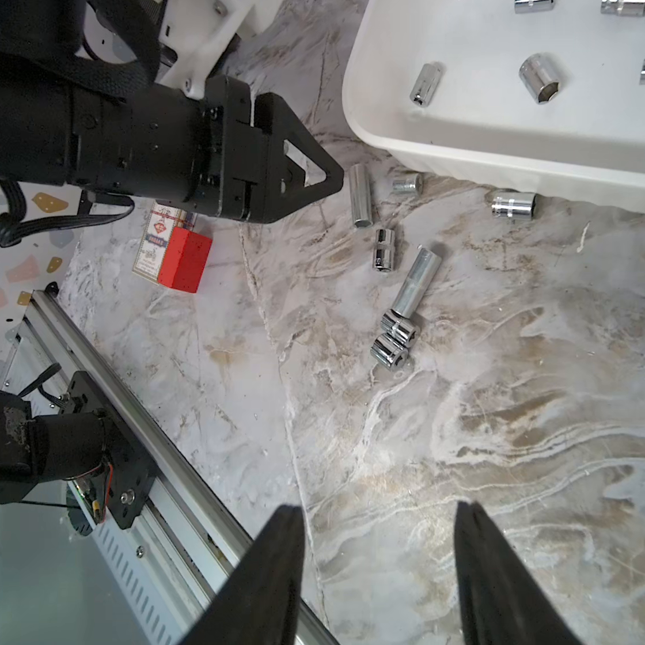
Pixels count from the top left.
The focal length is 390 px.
If the chrome socket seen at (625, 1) and the red block seen at (187, 253) were packed in a box in reverse order from how the photo shows them, which side would the red block seen at (187, 253) be on, left or right?
right
If a tool must reach the red block seen at (187, 253) from the side not facing the chrome socket, is that left or right, from the camera's view?
left
Dragging both straight at the camera, does the chrome socket reach it before the red block seen at (187, 253)?
yes
